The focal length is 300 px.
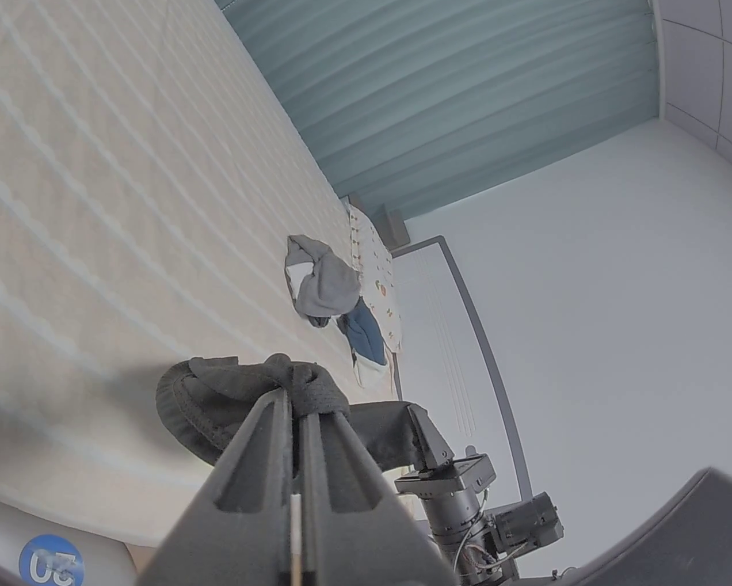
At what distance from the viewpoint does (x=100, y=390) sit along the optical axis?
8.44 inches

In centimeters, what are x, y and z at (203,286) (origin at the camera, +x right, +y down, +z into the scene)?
(-23.9, -0.4, 40.1)

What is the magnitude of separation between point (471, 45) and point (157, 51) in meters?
1.553

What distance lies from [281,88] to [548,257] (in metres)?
1.662

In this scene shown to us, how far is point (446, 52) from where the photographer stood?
1263 millimetres

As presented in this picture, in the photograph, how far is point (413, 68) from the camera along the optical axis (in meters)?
1.314

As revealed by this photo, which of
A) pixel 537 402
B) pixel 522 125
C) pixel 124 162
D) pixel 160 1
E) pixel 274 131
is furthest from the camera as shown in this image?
pixel 522 125

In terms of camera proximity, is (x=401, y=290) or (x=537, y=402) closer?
(x=537, y=402)

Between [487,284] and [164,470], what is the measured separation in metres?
1.551

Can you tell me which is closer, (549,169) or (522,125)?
(522,125)

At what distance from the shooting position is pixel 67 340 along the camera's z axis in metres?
0.190

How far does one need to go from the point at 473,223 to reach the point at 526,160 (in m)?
0.603

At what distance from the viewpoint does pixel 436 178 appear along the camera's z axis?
1861 mm

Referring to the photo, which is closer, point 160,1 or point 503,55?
point 160,1

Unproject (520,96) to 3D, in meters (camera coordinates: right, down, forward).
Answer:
(0.980, -1.092, 1.488)

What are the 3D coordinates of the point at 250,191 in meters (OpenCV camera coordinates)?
(-0.260, -0.229, 0.617)

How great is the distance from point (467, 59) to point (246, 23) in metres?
1.177

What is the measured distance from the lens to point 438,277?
166.7cm

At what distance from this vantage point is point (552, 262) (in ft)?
4.800

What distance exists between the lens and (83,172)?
0.731 ft

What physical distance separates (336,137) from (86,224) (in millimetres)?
1577

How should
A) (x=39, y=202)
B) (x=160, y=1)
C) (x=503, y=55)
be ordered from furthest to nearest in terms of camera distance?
1. (x=503, y=55)
2. (x=160, y=1)
3. (x=39, y=202)

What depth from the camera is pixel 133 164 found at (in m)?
0.301
